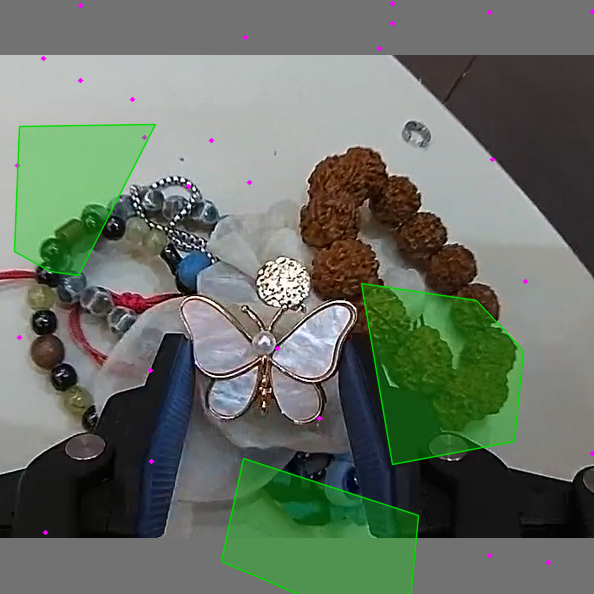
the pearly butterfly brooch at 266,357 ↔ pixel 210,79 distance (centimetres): 14.1
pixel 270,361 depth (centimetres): 11.8
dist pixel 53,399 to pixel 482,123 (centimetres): 60.3
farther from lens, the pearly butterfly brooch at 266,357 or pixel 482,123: pixel 482,123
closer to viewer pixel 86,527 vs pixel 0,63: pixel 86,527
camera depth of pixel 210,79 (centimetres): 20.7
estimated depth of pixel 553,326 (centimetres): 20.3
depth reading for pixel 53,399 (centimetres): 13.2
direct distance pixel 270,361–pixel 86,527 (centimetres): 6.0
